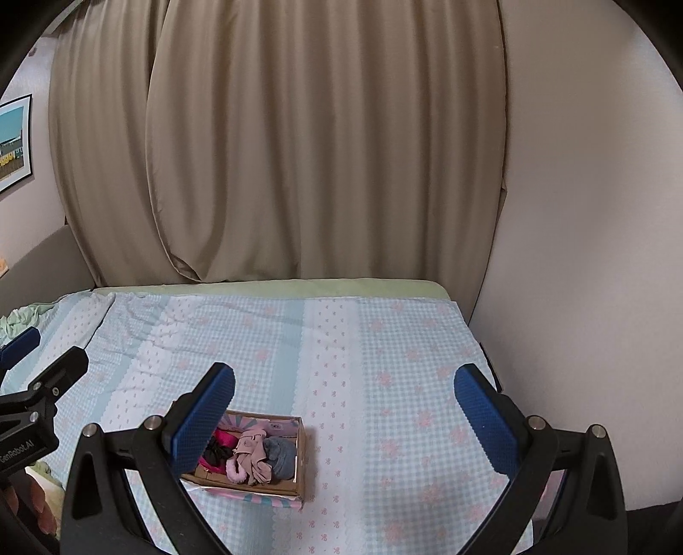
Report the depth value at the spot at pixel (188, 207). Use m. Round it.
0.85 metres.

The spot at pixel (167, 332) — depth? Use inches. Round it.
30 inches.

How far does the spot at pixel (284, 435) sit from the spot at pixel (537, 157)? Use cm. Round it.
102 centimetres.

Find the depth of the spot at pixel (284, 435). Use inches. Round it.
20 inches.

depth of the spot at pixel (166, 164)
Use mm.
732 millimetres.

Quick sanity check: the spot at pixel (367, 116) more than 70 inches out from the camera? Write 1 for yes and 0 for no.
0

